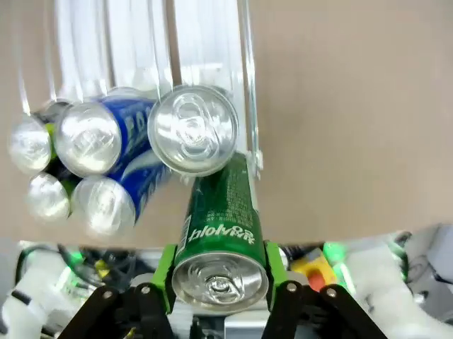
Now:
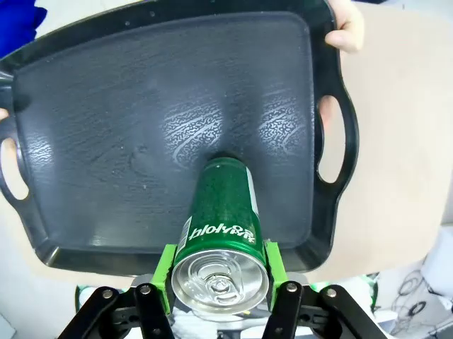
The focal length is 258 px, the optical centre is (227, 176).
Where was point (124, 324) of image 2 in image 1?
on the gripper
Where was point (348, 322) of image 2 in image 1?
on the gripper
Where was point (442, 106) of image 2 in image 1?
out of view
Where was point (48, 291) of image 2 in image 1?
hidden
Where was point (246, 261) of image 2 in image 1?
moved
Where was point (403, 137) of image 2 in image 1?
out of view
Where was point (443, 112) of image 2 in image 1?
out of view
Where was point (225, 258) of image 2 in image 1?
moved
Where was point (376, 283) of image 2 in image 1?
[405, 254]
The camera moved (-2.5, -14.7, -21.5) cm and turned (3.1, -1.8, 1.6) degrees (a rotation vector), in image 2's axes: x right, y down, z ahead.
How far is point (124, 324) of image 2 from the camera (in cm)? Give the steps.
In image 1: it moves with the camera, so can't triangulate
Estimated depth ~ 8.9 cm
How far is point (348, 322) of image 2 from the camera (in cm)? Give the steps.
In image 1: it moves with the camera, so can't triangulate
Estimated depth ~ 7.5 cm
